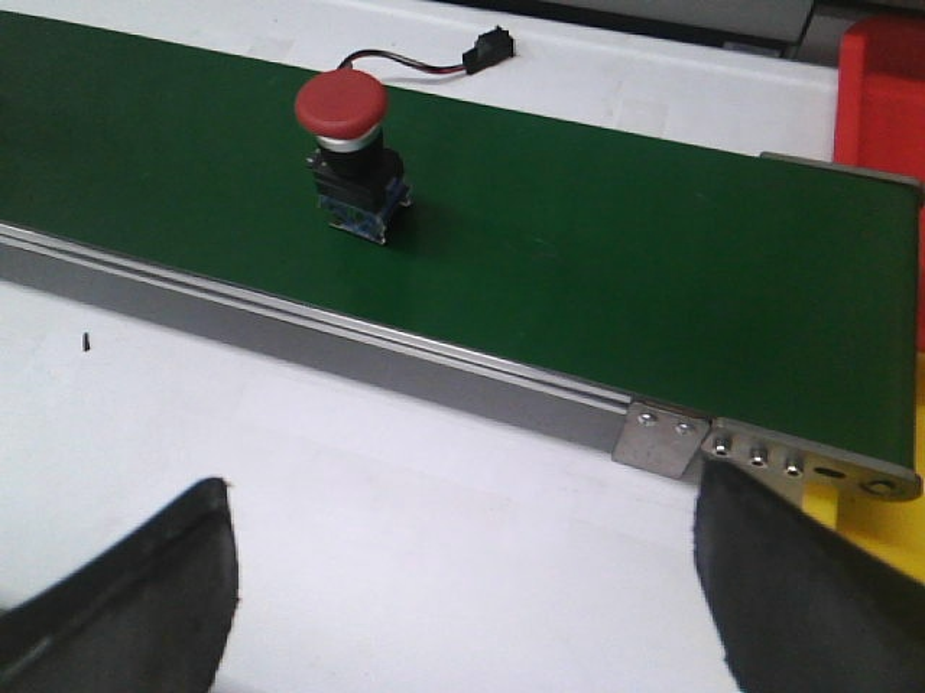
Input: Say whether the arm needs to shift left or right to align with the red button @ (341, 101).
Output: Left.
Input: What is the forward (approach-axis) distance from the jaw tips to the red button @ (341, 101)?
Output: Around 202 millimetres.
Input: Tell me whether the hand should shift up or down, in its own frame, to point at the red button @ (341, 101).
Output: Up.
